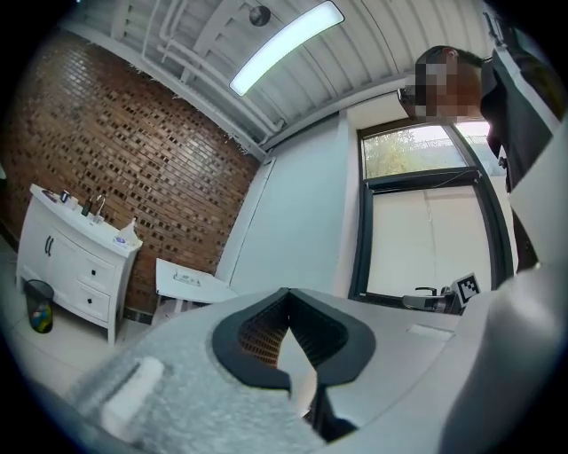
### The spot at pixel (391, 186) vs the spot at pixel (184, 285), which is nearer the lens?
the spot at pixel (184, 285)

### Give me the range from the camera to the spot at pixel (208, 254).
136.4 centimetres

### Given the spot at pixel (161, 194) and the spot at pixel (360, 291), return the one closer to the camera.
the spot at pixel (360, 291)

### What depth does the camera see the spot at pixel (250, 126) at?
183.4 centimetres

### How far away from the viewer does the spot at pixel (264, 246) sit?
102.6 centimetres

### How far off is the spot at pixel (250, 126) from the spot at pixel (161, 194)?
163.1 centimetres

### Between the spot at pixel (208, 254) and the spot at pixel (391, 186), how far is it?
186.5 centimetres

